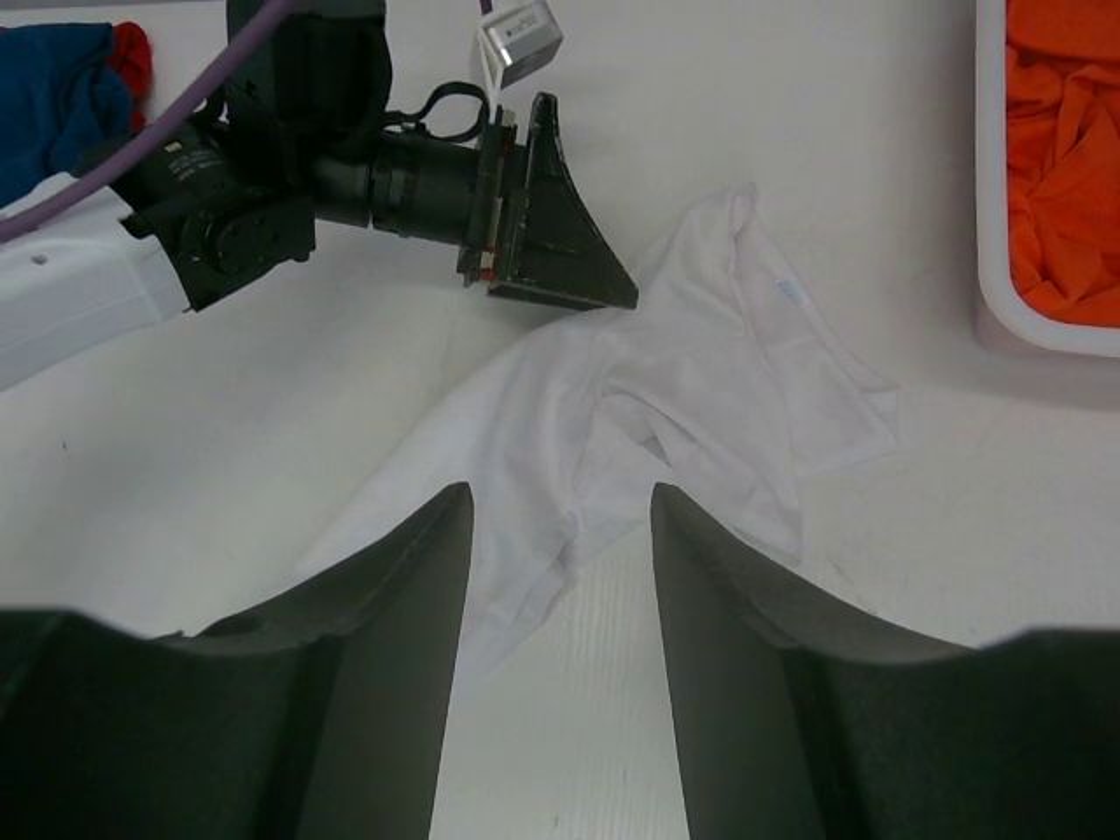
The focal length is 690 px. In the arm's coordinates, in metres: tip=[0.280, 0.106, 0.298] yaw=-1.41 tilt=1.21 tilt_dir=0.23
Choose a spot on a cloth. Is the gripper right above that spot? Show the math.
Cloth: at (1063, 42)
Spot straight below the gripper: (646, 601)
Error right in the picture: about 0.252 m
Error up in the picture: about 0.298 m
Picture right, in the arm's axes = (cos(yaw), sin(yaw)) = (cos(-1.41), sin(-1.41)) = (0.160, -0.987)
Picture up, in the arm's axes = (-sin(yaw), cos(yaw)) = (0.987, 0.160)
Move = error right * picture right + error up * picture up = 0.252 * (0.160, -0.987) + 0.298 * (0.987, 0.160) = (0.334, -0.201) m
Goal = tip + move = (0.280, 0.106) + (0.334, -0.201) = (0.614, -0.095) m
Length of the move = sqrt(0.334^2 + (-0.201)^2) = 0.390 m
Lined up (within 0.02 m)? 0.390 >= 0.02, so no
